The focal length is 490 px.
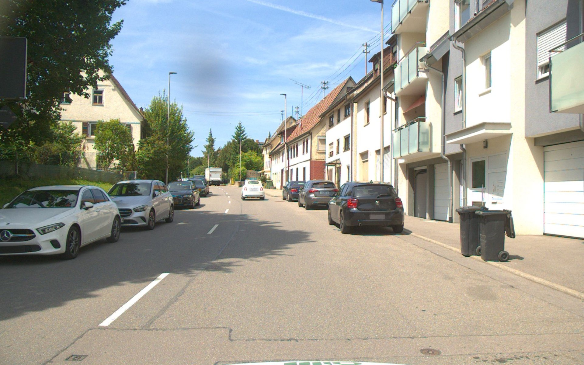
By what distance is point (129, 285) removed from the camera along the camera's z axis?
724cm

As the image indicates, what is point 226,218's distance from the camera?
19508mm

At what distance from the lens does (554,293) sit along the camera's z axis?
667 centimetres

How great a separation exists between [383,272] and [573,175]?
23.0 ft

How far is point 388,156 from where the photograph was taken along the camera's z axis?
85.3 ft

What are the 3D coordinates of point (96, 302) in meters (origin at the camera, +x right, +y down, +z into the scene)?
(-2.56, 1.49, 6.28)

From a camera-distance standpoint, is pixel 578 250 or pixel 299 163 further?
pixel 299 163

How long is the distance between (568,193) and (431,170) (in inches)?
336

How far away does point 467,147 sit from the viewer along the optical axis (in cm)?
1598

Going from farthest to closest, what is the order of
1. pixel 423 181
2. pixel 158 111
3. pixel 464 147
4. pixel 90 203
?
pixel 158 111 → pixel 423 181 → pixel 464 147 → pixel 90 203

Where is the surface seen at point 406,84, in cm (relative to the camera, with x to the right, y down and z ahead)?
(459, -379, 2055)

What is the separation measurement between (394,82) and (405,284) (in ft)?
54.1

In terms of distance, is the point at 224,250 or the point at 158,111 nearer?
the point at 224,250

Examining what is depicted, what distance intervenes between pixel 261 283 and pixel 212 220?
38.6ft

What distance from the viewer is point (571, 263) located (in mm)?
8456

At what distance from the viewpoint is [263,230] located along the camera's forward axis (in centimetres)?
1516

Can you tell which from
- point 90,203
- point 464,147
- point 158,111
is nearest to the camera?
point 90,203

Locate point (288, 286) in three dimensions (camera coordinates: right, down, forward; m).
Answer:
(-0.12, 1.49, 7.18)

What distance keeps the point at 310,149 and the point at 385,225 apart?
1199 inches

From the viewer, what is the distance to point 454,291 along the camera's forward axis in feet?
22.7

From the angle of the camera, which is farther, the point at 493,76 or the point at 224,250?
the point at 493,76

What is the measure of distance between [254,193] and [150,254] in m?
24.4

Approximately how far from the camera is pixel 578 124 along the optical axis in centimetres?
1128
